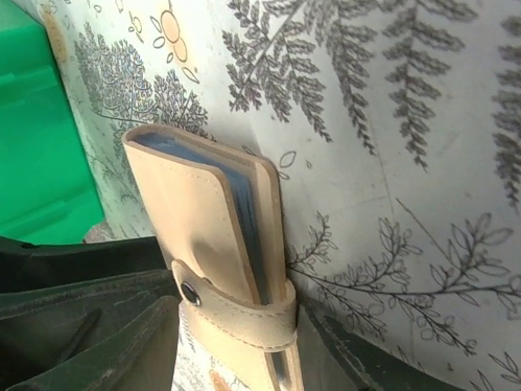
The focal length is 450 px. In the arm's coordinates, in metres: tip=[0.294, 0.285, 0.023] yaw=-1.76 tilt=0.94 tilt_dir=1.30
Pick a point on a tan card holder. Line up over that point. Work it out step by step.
Tan card holder: pixel (207, 185)
Where the gripper would land: (237, 306)
Error right in the picture ≈ -0.017 m
Error up in the picture ≈ 0.039 m
Picture right, in the arm's axes = (cos(yaw), sin(yaw)) = (cos(-1.76), sin(-1.76)) = (-0.188, -0.982)
Picture up, in the arm's axes = (-sin(yaw), cos(yaw)) = (0.982, -0.188)
Move = error right × picture right + error up × picture up = -0.017 × (-0.188, -0.982) + 0.039 × (0.982, -0.188) = (0.041, 0.009) m
Goal = tip + move = (0.294, 0.285) + (0.041, 0.009) = (0.335, 0.294) m
Length of the move = √(0.041² + 0.009²) = 0.042 m
Lined up before the move (within 0.02 m)? 0.042 ≥ 0.02, so no
